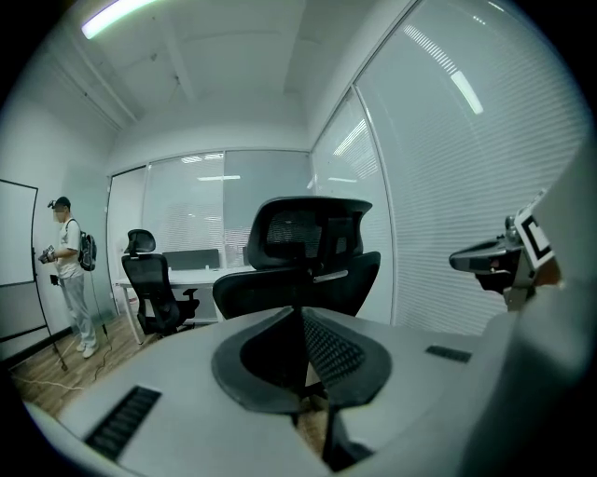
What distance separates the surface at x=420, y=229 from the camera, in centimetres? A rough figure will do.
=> About 62 centimetres
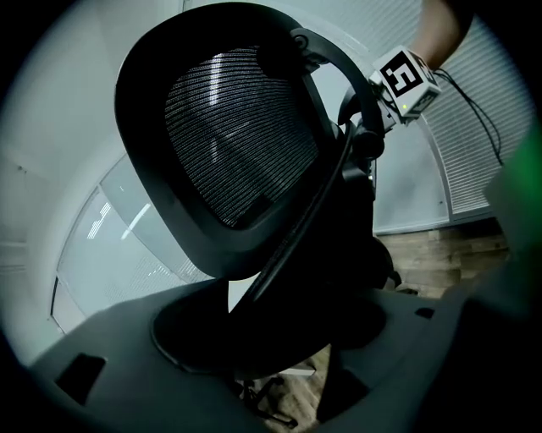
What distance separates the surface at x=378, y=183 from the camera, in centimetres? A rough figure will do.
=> About 66 centimetres
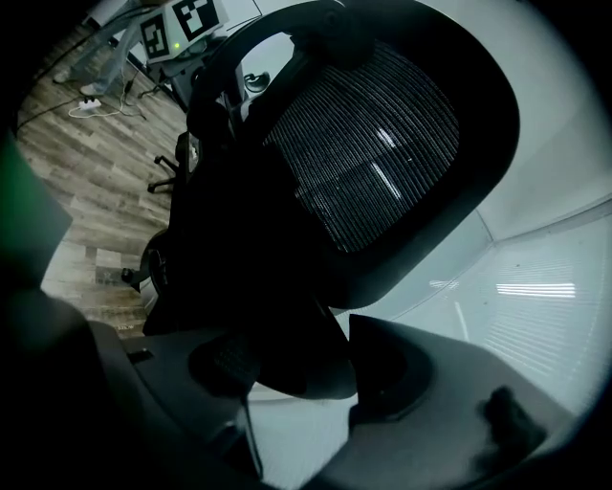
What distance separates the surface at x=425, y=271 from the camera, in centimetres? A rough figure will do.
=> About 94 centimetres
